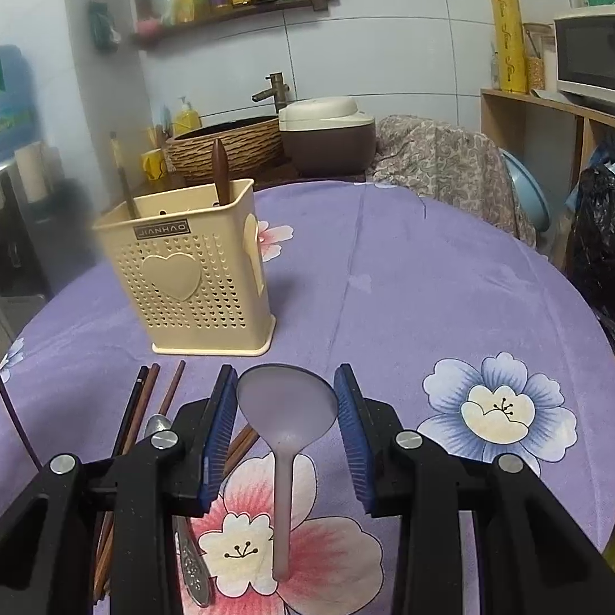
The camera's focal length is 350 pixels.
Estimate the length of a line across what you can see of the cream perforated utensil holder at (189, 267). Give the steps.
True span ~ 16.7 cm
Edges: (171, 190), (197, 354)
Apparent span = sqrt((197 - 171)**2 + (354 - 190)**2) = 166 px
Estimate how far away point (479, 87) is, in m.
0.98
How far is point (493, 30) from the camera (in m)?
0.84
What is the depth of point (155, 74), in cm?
112.0
